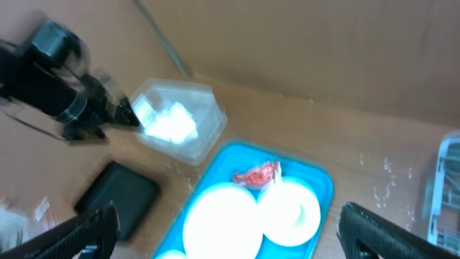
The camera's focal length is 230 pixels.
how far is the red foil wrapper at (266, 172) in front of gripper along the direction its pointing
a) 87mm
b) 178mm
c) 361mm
c)
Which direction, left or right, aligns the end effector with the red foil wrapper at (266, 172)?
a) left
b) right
b)
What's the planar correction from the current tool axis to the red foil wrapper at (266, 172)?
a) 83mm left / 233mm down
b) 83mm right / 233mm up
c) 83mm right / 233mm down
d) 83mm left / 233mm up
c)
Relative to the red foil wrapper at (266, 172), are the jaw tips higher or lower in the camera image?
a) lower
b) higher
a)
